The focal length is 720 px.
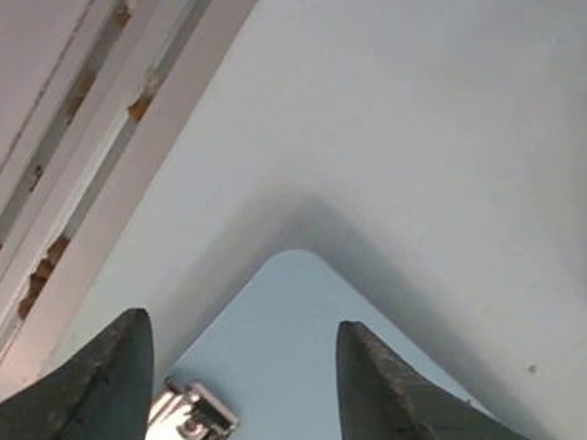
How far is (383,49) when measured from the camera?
9.42 inches

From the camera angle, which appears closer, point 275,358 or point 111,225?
point 275,358

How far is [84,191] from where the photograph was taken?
0.960ft

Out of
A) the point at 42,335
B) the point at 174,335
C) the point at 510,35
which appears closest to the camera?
the point at 510,35

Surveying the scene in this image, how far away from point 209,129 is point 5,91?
4.08 inches

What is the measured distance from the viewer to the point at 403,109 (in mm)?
239

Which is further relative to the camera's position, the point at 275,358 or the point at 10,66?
the point at 10,66

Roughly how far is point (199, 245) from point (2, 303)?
103 millimetres

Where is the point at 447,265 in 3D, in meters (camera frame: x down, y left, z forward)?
(0.015, -0.050, 0.239)

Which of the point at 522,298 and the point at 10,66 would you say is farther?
the point at 10,66

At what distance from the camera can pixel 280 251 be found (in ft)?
0.821

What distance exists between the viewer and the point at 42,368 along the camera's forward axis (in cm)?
27.5

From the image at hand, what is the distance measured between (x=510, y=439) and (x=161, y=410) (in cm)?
16.9

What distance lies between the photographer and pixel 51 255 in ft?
0.975

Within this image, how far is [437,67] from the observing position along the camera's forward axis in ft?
0.775

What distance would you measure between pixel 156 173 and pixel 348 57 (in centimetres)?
7.9

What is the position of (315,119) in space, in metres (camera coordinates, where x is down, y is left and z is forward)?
(-0.034, -0.007, 0.245)

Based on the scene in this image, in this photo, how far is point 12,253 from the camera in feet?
1.054

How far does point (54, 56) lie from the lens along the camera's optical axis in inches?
12.31

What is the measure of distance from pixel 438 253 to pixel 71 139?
0.170m

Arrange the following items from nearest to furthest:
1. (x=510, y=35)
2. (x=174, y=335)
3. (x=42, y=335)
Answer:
1. (x=510, y=35)
2. (x=174, y=335)
3. (x=42, y=335)

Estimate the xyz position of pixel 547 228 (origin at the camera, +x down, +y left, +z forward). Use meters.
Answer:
(0.003, -0.080, 0.232)

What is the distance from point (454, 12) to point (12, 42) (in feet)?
0.553
